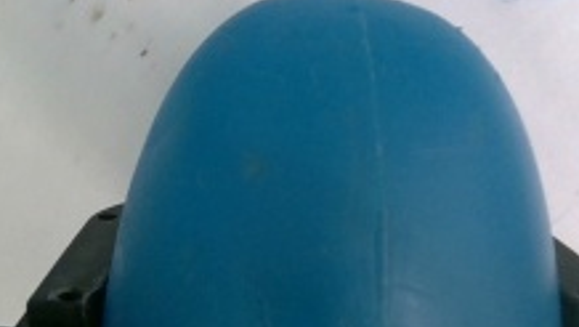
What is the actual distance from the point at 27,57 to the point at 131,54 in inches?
1.57

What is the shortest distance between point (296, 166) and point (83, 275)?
0.037 metres

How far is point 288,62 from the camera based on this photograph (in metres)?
0.082

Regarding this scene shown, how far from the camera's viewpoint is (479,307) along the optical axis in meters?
0.070

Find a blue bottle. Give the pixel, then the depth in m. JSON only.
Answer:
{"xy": [330, 237], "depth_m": 0.069}

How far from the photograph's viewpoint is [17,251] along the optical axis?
0.764ft

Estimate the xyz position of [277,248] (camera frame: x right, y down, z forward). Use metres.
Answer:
(-0.002, 0.010, 0.069)

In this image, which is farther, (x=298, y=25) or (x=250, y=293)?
(x=298, y=25)

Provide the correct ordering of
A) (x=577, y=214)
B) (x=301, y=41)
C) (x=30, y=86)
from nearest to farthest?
(x=301, y=41) → (x=30, y=86) → (x=577, y=214)

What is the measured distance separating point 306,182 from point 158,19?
16.7cm

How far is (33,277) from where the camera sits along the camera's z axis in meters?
0.236

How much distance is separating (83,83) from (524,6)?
172mm

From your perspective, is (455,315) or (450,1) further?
(450,1)

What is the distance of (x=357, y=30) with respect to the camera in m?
0.087

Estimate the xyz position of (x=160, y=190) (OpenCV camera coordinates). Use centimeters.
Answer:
(-1.8, 0.4, 7.7)

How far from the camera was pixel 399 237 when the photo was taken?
0.070 metres

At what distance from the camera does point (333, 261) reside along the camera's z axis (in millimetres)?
68

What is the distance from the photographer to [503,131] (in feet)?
0.281
